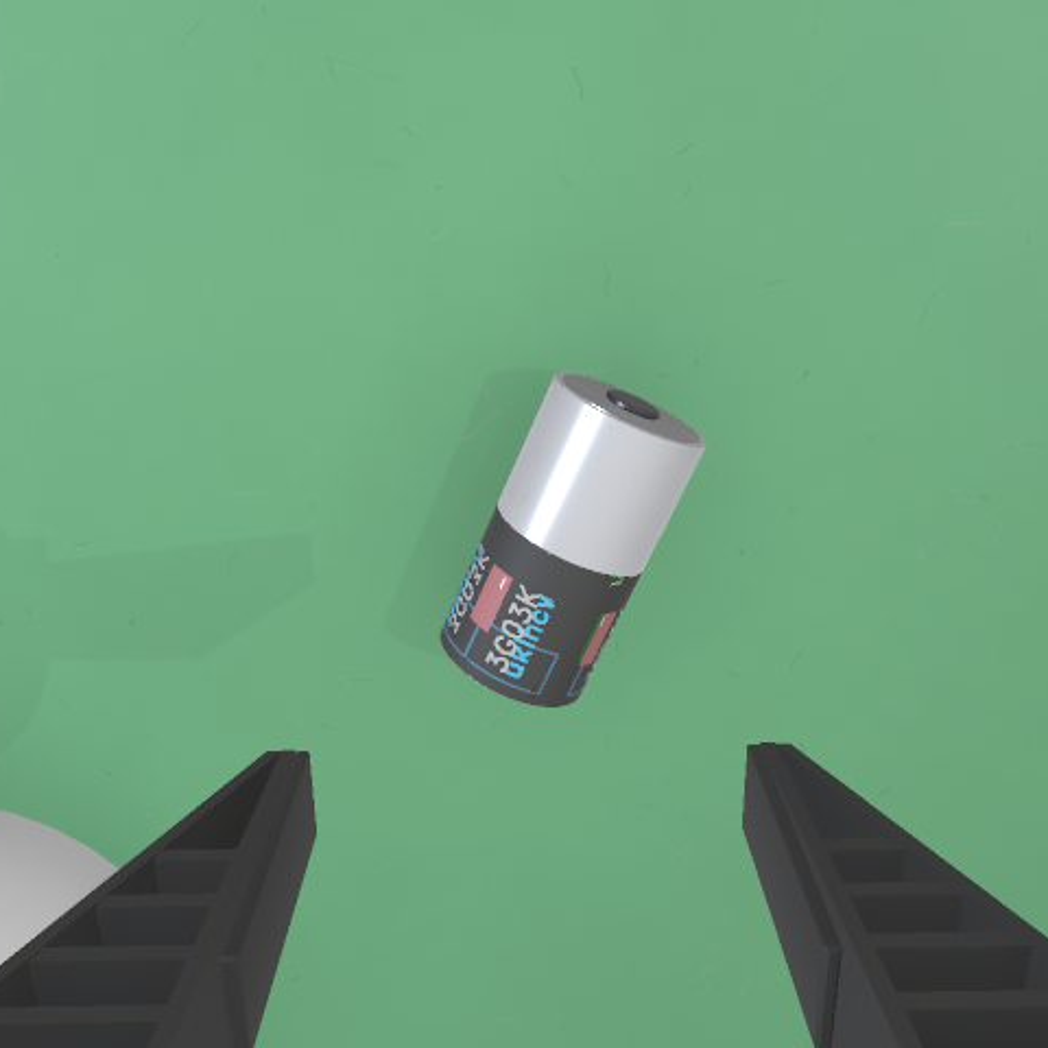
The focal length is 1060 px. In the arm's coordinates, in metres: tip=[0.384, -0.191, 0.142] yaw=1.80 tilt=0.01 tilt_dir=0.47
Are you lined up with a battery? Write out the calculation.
Battery: pixel (568, 540)
Where the gripper would land: (523, 527)
Error right in the image ≈ 0.009 m
Error up in the image ≈ -0.001 m
Image right, in the arm's axes = (cos(yaw), sin(yaw)) = (cos(1.80), sin(1.80)) = (-0.227, 0.974)
Image up, in the arm's axes = (-sin(yaw), cos(yaw)) = (-0.974, -0.227)
Move = error right × image right + error up × image up = 0.009 × (-0.227, 0.974) + (-0.001) × (-0.974, -0.227) = (-0.001, 0.009) m
Target = tip + move = (0.384, -0.191) + (-0.001, 0.009) = (0.383, -0.182) m
Length of the move = √((-0.001)² + 0.009²) = 0.009 m
Lined up (within 0.02 m)? 0.009 < 0.02, so yes
